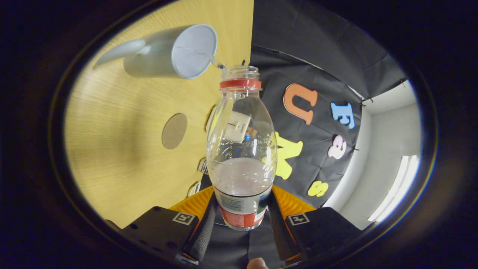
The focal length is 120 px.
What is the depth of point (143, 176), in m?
0.23
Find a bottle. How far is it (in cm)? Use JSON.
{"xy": [241, 144], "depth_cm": 8.6}
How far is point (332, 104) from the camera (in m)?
0.91
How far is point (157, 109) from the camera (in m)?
0.21
